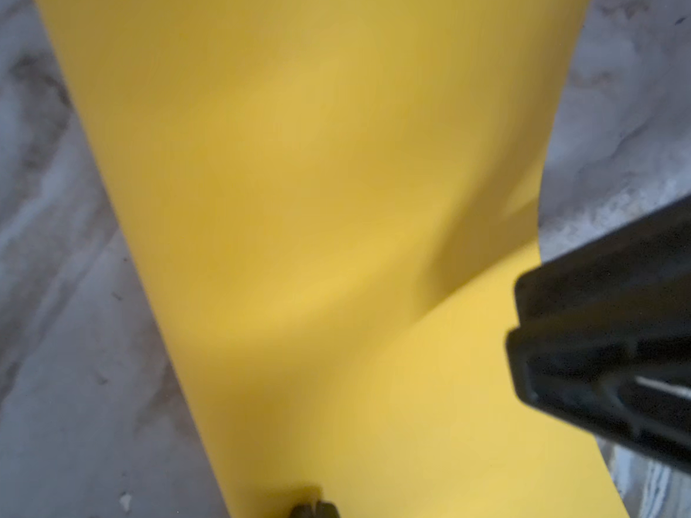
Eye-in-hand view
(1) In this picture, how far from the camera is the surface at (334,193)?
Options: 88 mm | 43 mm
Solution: 88 mm
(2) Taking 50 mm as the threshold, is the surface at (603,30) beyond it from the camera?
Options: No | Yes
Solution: Yes
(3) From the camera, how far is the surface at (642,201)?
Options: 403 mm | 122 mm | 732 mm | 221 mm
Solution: 122 mm
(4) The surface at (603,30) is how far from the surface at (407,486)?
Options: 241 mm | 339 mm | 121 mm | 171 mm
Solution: 121 mm
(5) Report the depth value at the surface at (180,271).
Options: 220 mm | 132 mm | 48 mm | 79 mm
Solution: 79 mm
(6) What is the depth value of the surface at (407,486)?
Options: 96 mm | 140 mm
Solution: 96 mm
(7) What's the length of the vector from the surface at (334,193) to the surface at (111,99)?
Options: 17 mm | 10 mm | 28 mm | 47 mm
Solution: 47 mm
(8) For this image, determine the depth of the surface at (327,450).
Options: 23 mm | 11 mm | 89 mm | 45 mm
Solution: 89 mm
